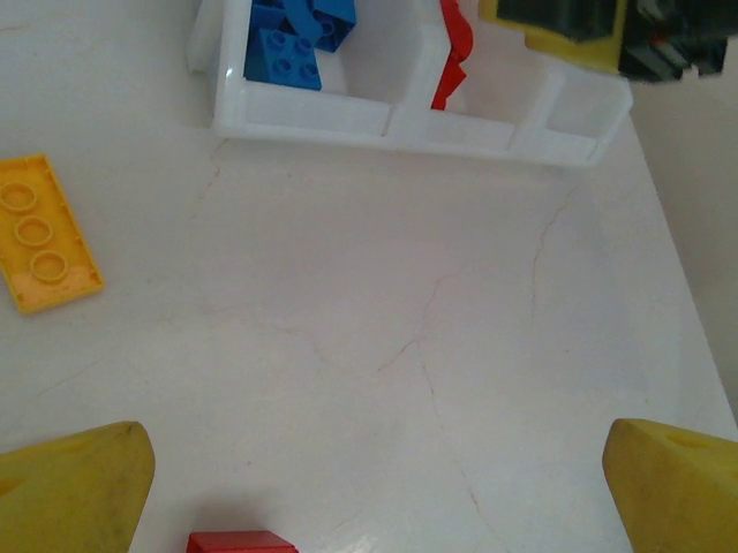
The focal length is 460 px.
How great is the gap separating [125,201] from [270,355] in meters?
0.106

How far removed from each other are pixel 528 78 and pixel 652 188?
0.329 meters

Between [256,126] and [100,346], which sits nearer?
[100,346]

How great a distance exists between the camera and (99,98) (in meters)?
0.226

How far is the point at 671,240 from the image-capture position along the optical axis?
56.0cm

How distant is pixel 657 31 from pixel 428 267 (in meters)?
0.183

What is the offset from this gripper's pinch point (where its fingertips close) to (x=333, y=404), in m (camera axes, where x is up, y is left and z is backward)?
(-0.038, 0.022, -0.163)

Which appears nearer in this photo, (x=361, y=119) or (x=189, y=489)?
(x=189, y=489)

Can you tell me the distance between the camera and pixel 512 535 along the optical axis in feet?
1.001

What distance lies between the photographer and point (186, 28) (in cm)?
26.2

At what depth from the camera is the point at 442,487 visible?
0.283 meters

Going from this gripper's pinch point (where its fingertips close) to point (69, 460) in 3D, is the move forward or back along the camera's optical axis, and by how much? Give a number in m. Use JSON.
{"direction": "back", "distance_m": 0.019}

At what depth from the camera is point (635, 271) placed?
48.8 centimetres

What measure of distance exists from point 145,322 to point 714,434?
0.587 metres

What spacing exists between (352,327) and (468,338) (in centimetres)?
9.7

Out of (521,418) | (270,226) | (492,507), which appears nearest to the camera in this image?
(270,226)

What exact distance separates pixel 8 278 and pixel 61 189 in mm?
43

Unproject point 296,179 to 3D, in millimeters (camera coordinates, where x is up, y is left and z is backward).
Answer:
(60, 45, -279)

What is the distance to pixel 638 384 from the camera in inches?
17.18

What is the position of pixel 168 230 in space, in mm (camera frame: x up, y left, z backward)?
(23, 102, -229)

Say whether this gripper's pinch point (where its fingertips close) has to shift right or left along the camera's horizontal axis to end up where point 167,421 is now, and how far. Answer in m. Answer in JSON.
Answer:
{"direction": "left", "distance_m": 0.095}

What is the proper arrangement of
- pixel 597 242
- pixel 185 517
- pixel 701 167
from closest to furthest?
pixel 185 517, pixel 597 242, pixel 701 167

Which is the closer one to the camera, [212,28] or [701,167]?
[212,28]

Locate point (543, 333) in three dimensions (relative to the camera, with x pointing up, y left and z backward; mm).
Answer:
(-48, -144, -375)

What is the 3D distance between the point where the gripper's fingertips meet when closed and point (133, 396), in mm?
156

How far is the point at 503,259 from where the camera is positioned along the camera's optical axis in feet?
1.211

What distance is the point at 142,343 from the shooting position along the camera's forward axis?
0.691 ft
